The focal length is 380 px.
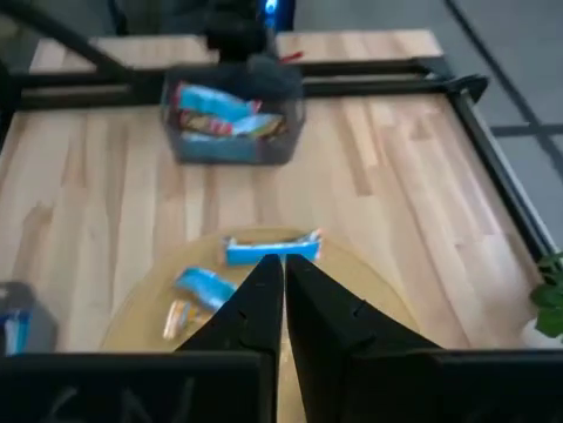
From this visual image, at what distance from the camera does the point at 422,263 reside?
500mm

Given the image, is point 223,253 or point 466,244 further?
point 466,244

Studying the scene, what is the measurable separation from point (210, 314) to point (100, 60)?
0.390 m

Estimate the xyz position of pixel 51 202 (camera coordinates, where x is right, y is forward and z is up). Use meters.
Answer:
(-0.312, 0.492, 0.012)

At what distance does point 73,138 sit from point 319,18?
6.900ft

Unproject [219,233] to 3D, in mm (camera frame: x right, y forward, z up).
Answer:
(-81, 493, -28)

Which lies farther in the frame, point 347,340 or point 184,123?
point 184,123

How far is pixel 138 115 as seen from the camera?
23.31 inches

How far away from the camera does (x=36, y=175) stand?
51.3 cm

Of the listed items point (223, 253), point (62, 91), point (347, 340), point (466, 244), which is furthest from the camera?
point (62, 91)

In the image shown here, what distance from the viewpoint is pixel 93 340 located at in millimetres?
406

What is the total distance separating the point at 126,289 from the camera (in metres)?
0.440

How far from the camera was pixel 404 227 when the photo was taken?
526mm

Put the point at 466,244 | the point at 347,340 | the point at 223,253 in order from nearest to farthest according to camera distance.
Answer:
the point at 347,340
the point at 223,253
the point at 466,244

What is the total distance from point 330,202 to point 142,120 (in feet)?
1.045

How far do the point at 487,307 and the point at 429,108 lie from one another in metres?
0.341

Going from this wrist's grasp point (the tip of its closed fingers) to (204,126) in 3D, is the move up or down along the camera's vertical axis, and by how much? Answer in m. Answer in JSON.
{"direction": "up", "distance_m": 0.141}

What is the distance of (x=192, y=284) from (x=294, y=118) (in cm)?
26.9

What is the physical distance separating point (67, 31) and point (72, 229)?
26.7cm

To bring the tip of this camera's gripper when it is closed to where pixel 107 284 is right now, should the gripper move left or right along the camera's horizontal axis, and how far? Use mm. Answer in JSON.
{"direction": "left", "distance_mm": 210}

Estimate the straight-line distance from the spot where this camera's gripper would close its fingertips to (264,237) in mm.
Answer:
388

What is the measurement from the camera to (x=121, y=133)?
56.9 cm

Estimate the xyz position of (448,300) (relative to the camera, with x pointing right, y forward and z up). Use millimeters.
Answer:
(201, 476, -107)

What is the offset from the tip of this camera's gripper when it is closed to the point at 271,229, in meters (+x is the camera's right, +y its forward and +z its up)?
(-0.016, 0.394, -0.006)

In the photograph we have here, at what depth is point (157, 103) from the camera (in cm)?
60.6

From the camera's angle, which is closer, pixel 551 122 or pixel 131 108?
pixel 131 108

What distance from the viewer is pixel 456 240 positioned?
52.4 centimetres
